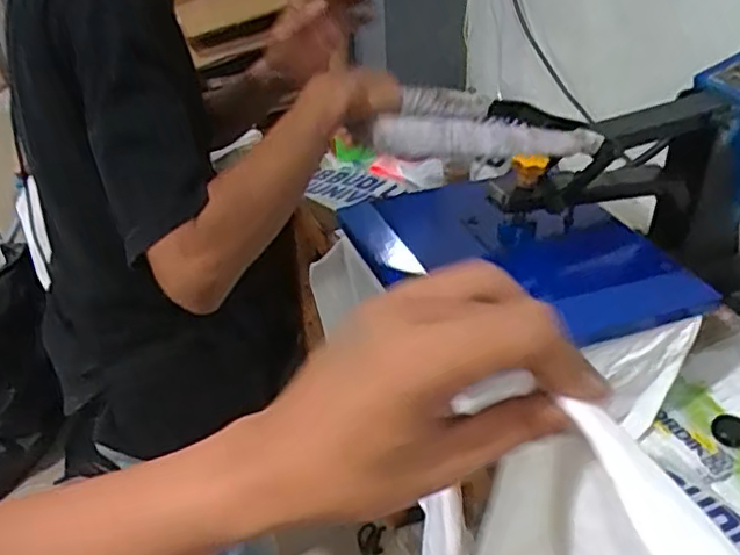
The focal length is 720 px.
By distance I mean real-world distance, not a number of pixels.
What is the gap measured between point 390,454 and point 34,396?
1.852 m

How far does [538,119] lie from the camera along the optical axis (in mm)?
905

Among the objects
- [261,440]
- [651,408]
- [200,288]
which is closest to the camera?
[261,440]

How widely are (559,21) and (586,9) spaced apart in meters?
0.071

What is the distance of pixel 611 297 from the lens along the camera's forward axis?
2.864 feet

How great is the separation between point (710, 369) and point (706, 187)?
0.859 ft

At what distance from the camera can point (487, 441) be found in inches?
11.09

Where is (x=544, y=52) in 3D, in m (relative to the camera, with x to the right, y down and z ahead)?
(0.384, -0.496, 1.601)

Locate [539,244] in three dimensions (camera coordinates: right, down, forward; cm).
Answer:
(23.9, -4.7, 102.3)

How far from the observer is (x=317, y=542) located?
5.487 ft

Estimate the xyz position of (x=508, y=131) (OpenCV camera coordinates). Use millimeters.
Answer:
(155, -164, 814)

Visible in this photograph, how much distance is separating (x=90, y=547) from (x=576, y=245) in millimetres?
834

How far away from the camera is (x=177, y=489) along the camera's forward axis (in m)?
0.321

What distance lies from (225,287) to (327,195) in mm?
1024

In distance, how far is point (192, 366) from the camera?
90.2cm

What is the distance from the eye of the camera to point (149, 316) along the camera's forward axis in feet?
2.759

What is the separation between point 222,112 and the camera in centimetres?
93.0

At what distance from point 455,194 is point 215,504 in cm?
76.3

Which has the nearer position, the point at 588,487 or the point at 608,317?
the point at 588,487

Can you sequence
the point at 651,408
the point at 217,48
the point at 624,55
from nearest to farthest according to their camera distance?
the point at 651,408, the point at 624,55, the point at 217,48

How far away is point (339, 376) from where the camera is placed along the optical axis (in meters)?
0.282

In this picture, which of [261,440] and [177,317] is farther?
[177,317]
